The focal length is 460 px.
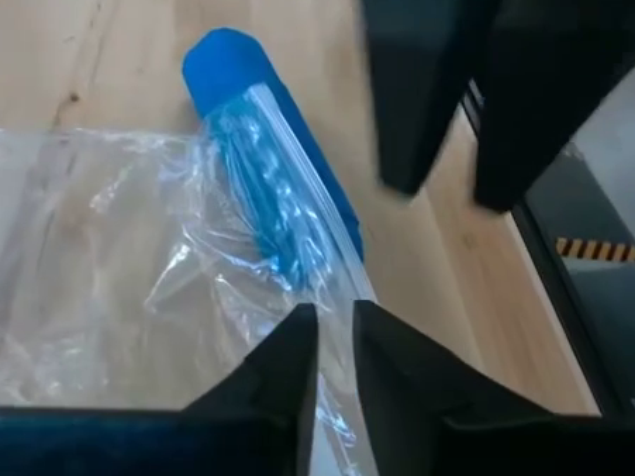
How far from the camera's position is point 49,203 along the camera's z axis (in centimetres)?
16.6

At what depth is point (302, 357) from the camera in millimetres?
74

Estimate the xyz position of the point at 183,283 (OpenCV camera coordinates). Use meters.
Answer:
(-0.050, 0.017, 0.166)

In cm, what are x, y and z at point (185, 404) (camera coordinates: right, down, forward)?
(-4.3, 5.4, 14.5)

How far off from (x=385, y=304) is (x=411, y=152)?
0.104 m

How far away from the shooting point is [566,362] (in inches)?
8.56

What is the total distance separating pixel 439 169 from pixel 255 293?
0.145 metres

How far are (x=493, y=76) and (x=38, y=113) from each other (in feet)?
0.584

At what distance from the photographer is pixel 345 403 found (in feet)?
0.535

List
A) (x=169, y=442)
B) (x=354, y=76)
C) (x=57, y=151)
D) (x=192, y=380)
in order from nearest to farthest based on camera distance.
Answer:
(x=169, y=442) → (x=192, y=380) → (x=57, y=151) → (x=354, y=76)

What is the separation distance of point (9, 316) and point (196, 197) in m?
0.080

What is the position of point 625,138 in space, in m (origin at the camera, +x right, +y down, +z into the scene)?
(1.391, -0.449, 2.146)

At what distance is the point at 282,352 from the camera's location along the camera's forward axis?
0.075 meters

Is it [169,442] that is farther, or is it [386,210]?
[386,210]

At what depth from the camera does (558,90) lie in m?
0.119

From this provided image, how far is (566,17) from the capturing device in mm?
118

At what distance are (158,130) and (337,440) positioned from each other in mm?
152

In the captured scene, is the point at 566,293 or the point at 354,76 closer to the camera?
the point at 566,293

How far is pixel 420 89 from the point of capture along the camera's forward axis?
99 millimetres

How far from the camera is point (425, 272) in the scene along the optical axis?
21.8 centimetres

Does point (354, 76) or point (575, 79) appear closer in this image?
point (575, 79)

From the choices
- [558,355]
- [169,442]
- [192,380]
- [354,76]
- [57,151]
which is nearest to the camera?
[169,442]

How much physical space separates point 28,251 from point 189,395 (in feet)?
0.247
